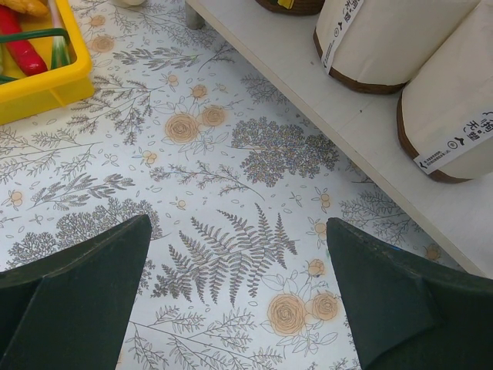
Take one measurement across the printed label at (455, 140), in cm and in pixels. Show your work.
Physical size ≈ 1.9 cm
Endpoints: (452, 133), (463, 153)
Apparent size = sqrt((463 - 452)^2 + (153 - 133)^2) = 23 px
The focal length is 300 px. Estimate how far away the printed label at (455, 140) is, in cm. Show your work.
Depth = focal length * physical size / apparent size = 300 * 1.9 / 23 = 24.8 cm
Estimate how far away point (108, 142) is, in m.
0.347
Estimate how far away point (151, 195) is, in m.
0.332
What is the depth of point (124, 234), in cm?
11.9
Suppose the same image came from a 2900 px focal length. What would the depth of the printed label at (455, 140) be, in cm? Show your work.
Depth = focal length * physical size / apparent size = 2900 * 1.9 / 23 = 239.6 cm
